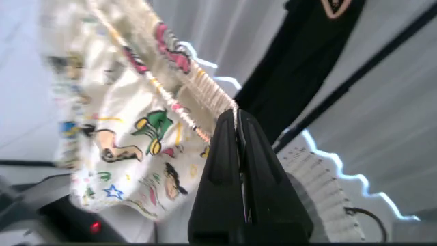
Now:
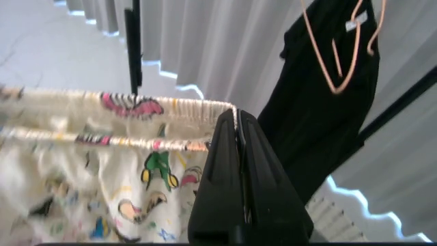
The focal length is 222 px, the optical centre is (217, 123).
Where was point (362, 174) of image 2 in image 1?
[341, 138]
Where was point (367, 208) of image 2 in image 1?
[341, 169]
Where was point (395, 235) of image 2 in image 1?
[361, 193]
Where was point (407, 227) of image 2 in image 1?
[373, 187]
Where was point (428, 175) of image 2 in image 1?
[398, 141]
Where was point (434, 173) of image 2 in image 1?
[404, 139]
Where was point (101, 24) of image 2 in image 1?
out of view
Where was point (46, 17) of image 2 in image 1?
out of view
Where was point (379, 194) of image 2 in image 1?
[354, 157]
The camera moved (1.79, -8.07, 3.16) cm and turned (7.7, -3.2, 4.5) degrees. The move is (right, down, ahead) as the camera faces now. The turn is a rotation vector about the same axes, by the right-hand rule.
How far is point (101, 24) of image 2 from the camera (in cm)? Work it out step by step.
In image 1: out of view, so can't triangulate
Depth by eye: about 172.3 cm
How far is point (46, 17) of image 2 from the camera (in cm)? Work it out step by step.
In image 1: out of view, so can't triangulate
Depth by eye: about 170.6 cm
